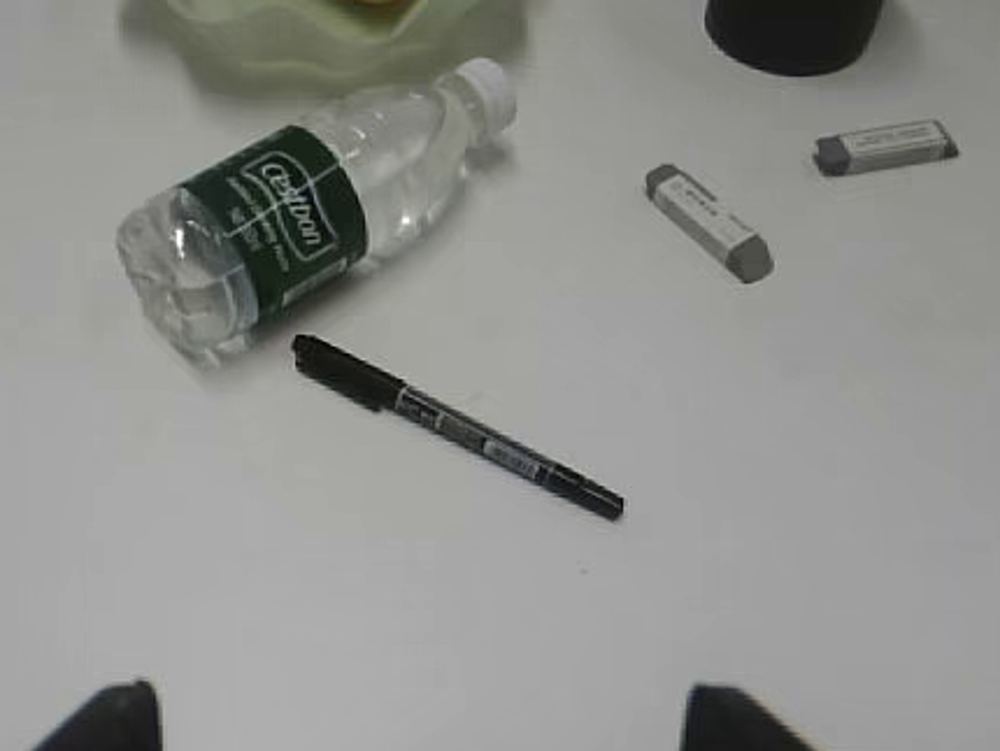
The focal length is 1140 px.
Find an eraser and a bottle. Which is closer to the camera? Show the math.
Eraser: pixel (677, 194), depth ≈ 47.9 cm
Bottle: pixel (347, 182), depth ≈ 43.0 cm
Depths: 43.0 < 47.9
Closer to the camera: bottle
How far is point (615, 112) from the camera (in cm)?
52.3
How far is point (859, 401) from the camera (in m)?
0.431
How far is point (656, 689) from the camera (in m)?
0.368
